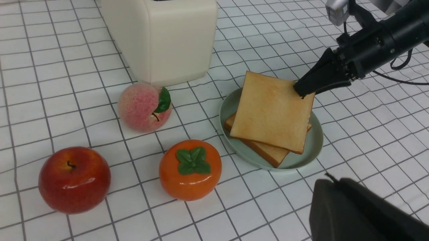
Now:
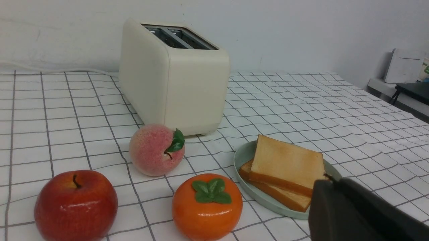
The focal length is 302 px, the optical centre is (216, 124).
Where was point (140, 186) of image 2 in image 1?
[131, 142]
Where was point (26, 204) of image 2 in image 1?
[31, 169]
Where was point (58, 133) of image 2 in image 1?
[48, 84]
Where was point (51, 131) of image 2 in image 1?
[41, 81]
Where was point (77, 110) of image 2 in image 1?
[64, 51]
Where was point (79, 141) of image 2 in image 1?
[70, 92]
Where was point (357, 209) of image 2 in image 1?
on the gripper
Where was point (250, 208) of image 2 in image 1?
[231, 161]
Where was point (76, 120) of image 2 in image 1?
[64, 65]
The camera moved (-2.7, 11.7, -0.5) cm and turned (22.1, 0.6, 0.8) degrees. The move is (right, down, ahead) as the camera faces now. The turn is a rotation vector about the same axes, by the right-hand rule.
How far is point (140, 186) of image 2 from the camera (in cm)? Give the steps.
Same point in image 1: (131, 142)
Lens distortion: small
Without the rotation = (131, 142) rotated by (-22.1, -0.6, -0.8) degrees = (119, 270)
Parallax in y = 270 - 186 = 84 px
Pixels from centre = 270 - 124 = 146 px
Depth = (focal length * move down - pixels from centre * move ahead) / parallax = (302 * 11.7 - 146 * (-0.5)) / 84 = (3533.4 - (-73)) / 84 = 3606.4 / 84 = 42.9 cm
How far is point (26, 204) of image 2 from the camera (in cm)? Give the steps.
Same point in image 1: (31, 169)
Lens distortion: small
Without the rotation = (31, 169) rotated by (-22.1, -0.6, -0.8) degrees = (0, 307)
Parallax in y = 307 - 204 = 103 px
Pixels from centre = 307 - 124 = 183 px
Depth = (focal length * move down - pixels from centre * move ahead) / parallax = (302 * 11.7 - 183 * (-0.5)) / 103 = (3533.4 - (-91.5)) / 103 = 3624.9 / 103 = 35.2 cm
